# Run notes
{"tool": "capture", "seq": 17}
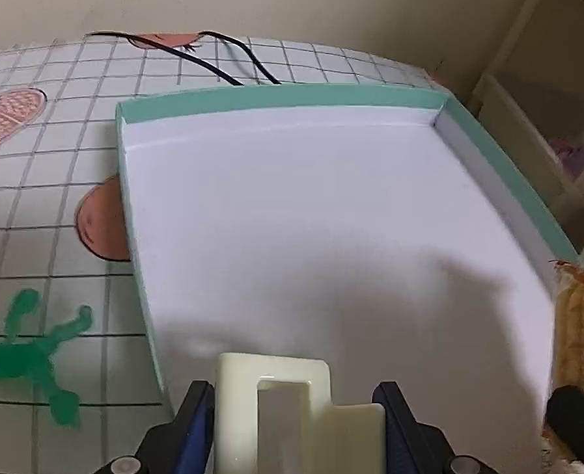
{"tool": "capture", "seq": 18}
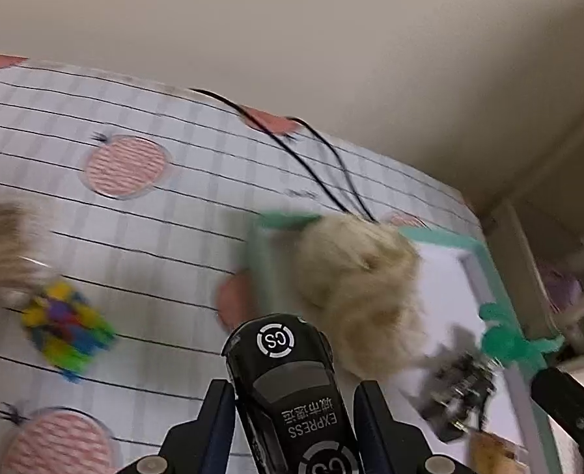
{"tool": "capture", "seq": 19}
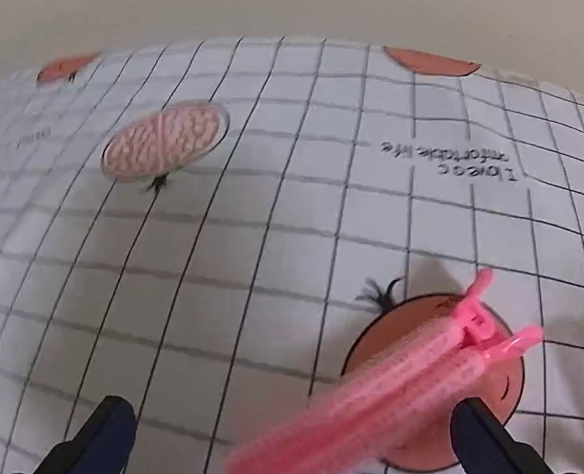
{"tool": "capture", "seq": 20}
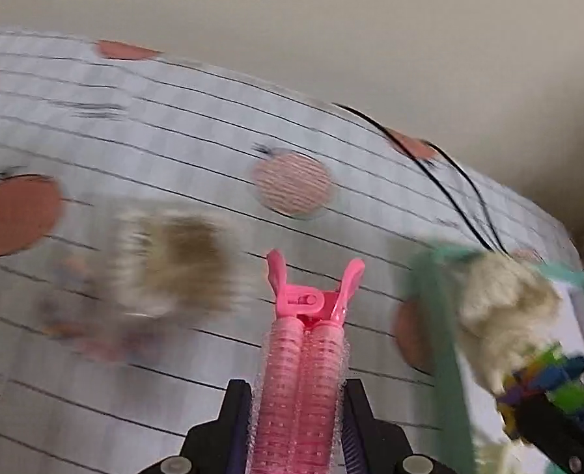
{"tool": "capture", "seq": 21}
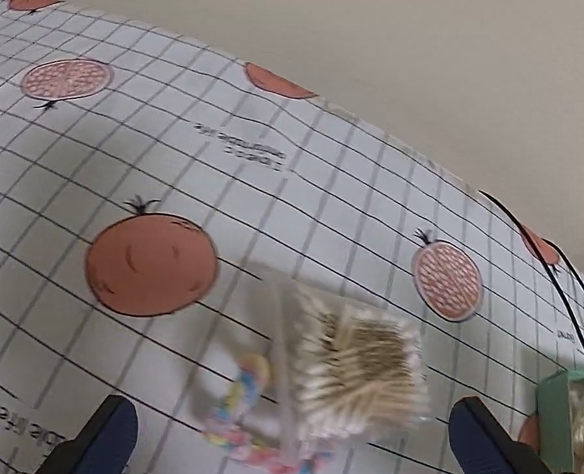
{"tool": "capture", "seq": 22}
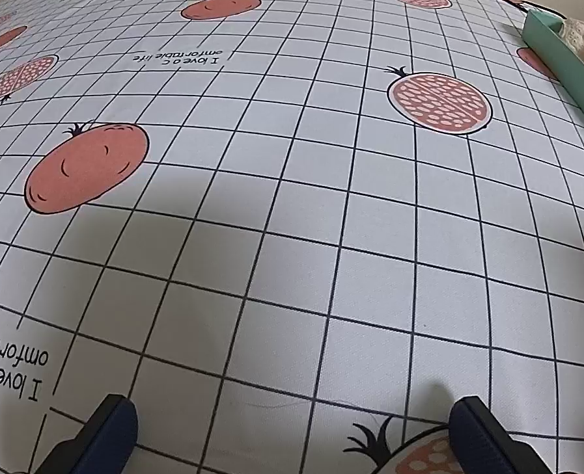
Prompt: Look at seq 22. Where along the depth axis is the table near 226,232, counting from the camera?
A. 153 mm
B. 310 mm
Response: A

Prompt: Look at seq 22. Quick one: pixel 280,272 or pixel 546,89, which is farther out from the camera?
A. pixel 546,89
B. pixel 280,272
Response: A

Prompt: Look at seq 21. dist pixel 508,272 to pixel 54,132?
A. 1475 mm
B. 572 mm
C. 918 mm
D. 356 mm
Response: D

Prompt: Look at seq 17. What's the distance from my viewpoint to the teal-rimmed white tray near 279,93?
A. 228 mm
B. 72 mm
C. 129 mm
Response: A

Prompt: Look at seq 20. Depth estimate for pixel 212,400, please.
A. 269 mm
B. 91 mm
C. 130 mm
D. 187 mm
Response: D

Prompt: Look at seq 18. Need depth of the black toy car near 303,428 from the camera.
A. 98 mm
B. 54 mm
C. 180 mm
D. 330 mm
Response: A

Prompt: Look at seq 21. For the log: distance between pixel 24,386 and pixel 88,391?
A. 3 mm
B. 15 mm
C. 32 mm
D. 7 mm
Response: C

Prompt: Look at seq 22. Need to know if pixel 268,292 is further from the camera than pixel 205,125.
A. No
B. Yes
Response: A

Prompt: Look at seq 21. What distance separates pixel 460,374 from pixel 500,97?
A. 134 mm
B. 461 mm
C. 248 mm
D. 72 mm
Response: C

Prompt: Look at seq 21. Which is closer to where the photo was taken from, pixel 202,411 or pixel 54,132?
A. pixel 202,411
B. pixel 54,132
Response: A

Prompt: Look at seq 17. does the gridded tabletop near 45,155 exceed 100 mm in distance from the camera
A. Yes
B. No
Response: A

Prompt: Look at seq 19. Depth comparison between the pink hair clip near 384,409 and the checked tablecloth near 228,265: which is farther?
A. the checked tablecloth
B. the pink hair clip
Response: A

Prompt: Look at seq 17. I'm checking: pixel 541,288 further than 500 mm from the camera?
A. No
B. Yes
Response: A

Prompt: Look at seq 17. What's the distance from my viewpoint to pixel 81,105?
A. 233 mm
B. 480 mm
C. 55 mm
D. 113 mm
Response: A

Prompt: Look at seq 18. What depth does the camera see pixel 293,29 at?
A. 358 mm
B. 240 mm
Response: A

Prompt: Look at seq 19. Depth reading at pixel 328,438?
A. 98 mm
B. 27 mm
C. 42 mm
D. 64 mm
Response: A

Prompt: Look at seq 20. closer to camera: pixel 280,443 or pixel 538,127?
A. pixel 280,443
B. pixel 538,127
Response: A

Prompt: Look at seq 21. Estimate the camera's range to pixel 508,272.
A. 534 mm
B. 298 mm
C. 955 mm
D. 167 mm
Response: B

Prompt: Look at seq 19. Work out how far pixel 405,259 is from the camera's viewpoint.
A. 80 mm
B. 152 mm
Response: B

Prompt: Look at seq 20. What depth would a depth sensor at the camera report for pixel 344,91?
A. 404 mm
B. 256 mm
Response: A

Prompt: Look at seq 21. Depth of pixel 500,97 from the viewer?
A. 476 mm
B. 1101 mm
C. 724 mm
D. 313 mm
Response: D

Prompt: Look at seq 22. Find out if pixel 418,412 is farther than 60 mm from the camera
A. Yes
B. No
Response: A

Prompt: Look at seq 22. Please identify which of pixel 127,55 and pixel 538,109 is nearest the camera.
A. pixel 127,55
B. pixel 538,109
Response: B

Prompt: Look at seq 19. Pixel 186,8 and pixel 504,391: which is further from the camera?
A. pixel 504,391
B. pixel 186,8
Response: B

